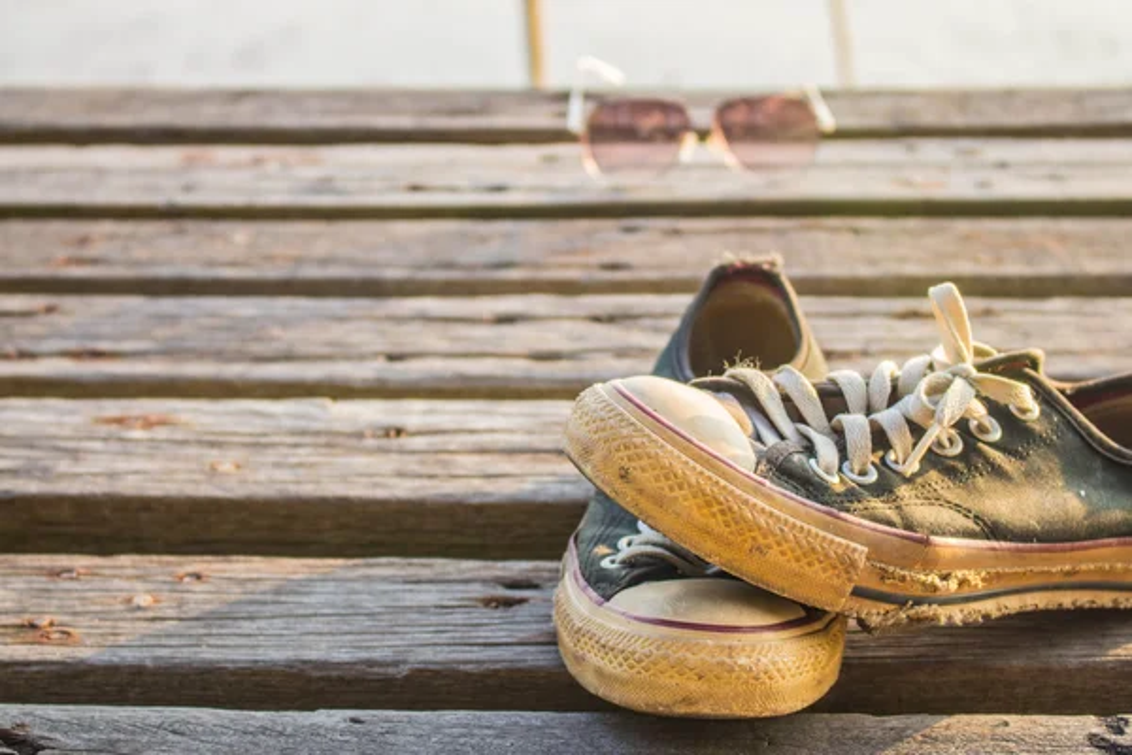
In this image, the depth of the sunglasses is roughly 985 millimetres.
The z-distance from the camera to the sunglasses lens near (636, 134) is 964 millimetres.
The longest visible dimension of the sunglasses lens near (636, 134) is 60 millimetres.
At full length, the sunglasses measures close to 154 millimetres.
